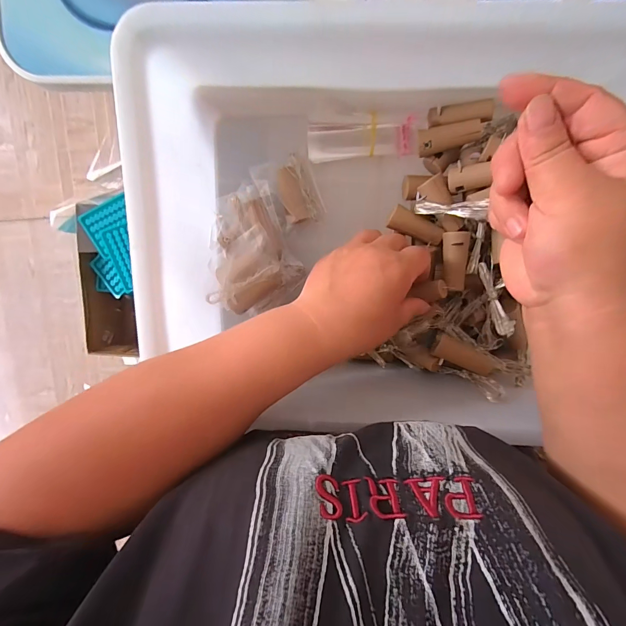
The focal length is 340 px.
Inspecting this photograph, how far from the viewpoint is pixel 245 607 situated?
13.2cm

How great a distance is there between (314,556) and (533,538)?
103mm

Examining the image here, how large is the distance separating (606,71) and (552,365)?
0.216 meters

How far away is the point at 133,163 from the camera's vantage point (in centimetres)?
22.5

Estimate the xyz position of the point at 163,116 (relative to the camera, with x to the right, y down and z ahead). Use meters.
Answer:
(-0.107, -0.140, 0.242)

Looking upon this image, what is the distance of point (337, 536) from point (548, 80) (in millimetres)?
240

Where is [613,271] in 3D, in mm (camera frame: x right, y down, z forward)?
(145, -20, 163)

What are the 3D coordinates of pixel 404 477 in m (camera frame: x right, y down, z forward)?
(0.050, 0.089, 0.184)

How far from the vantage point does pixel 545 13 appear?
243 millimetres

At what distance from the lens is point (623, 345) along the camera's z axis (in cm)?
17.3

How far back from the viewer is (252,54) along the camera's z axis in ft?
0.873

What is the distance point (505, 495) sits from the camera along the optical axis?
0.577 feet

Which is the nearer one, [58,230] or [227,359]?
[227,359]

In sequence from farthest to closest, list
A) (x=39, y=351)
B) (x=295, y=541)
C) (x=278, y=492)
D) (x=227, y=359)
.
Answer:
(x=39, y=351) → (x=227, y=359) → (x=278, y=492) → (x=295, y=541)

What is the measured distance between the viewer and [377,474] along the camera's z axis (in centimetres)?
18.6

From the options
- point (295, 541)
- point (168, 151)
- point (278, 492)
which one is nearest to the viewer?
point (295, 541)

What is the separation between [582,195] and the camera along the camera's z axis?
0.160 metres

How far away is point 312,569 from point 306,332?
12.3 cm

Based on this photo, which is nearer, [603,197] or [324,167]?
[603,197]

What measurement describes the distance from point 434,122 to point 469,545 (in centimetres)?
30.4

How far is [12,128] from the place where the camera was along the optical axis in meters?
0.810

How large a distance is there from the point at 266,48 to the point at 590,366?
313 mm

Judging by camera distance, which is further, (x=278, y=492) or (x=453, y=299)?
(x=453, y=299)
